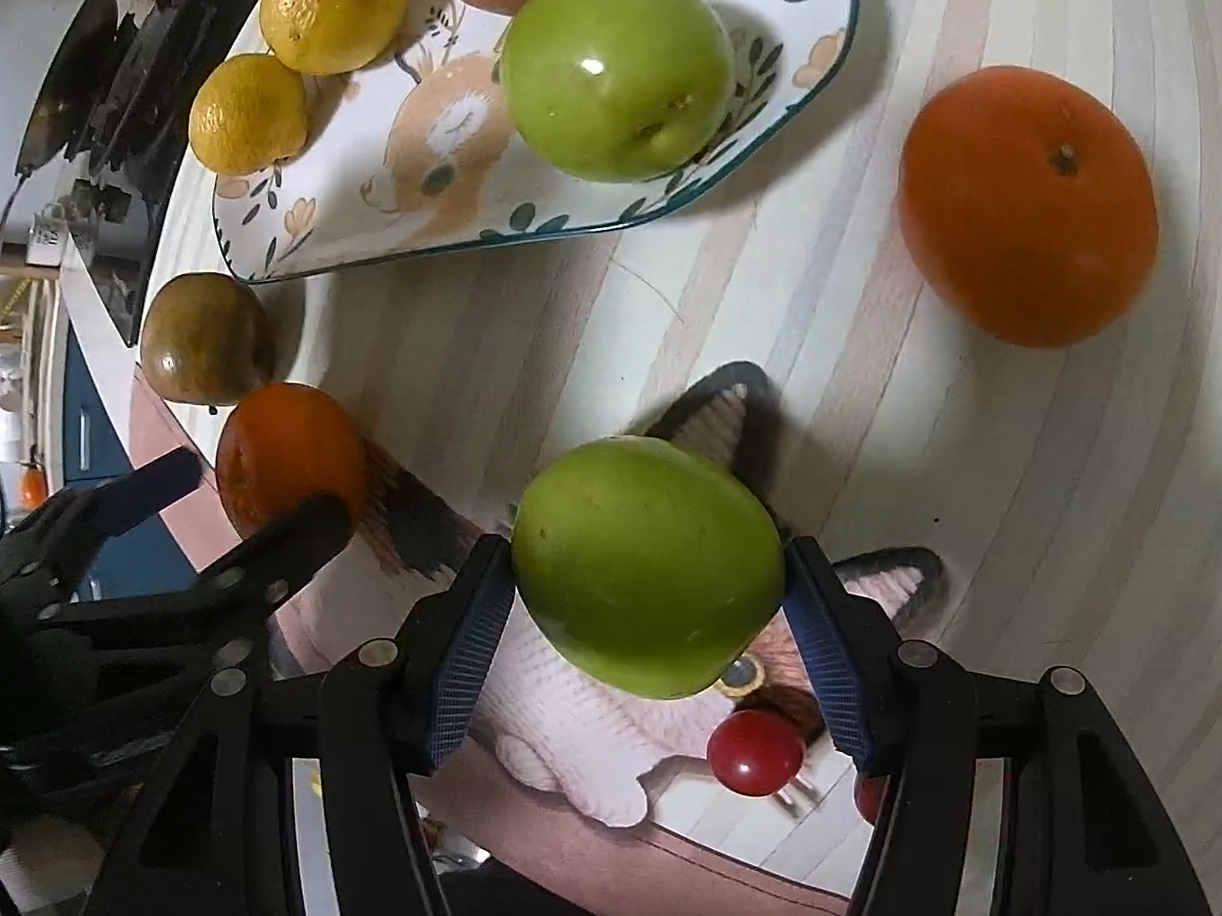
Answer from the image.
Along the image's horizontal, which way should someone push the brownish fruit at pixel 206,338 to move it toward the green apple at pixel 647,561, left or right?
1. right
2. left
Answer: 1
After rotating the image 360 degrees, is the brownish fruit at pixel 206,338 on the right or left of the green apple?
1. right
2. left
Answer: 2
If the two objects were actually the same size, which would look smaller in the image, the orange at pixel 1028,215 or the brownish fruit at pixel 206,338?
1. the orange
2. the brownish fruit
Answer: 2
